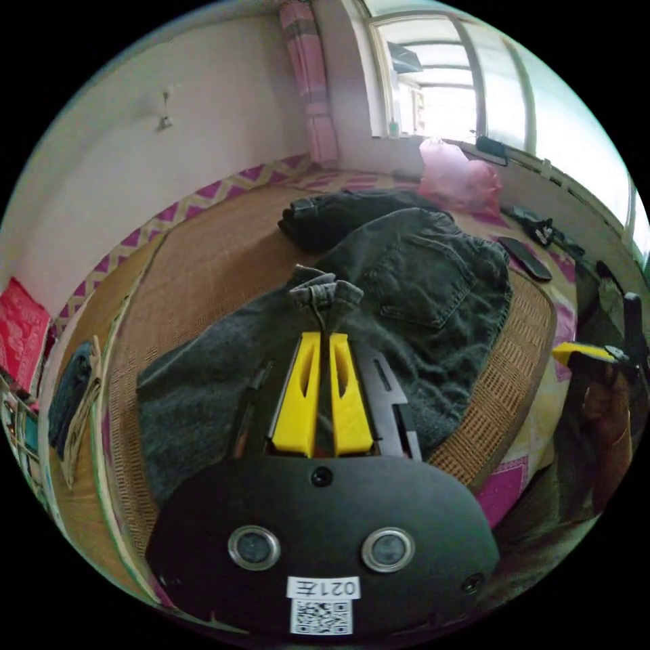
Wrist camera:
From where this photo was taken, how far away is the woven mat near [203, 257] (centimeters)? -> It's 59.9 centimeters away.
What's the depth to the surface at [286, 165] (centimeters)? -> 143.0 centimeters or so.
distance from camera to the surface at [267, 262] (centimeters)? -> Its depth is about 48.5 centimeters.
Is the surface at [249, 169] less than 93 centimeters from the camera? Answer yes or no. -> no
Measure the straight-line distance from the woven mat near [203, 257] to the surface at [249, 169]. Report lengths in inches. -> Around 56.3 inches.
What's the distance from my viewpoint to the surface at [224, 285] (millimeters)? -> Around 452 millimeters.
